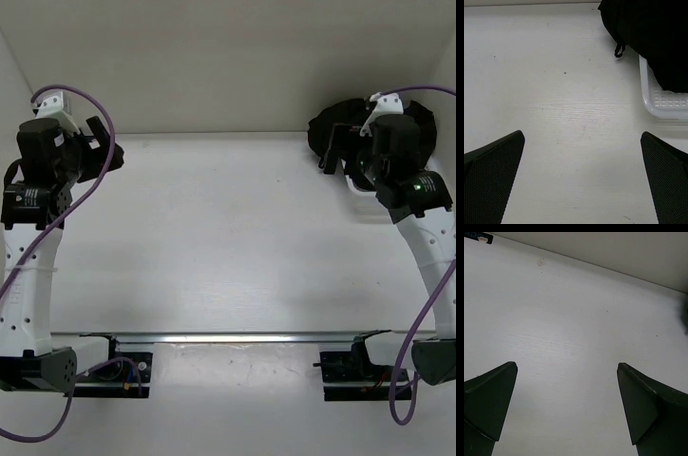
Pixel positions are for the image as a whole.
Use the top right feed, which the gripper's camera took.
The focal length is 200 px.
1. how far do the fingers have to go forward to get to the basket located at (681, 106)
0.230 metres forward.
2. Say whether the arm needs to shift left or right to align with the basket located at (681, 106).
The basket located at (681, 106)? right.
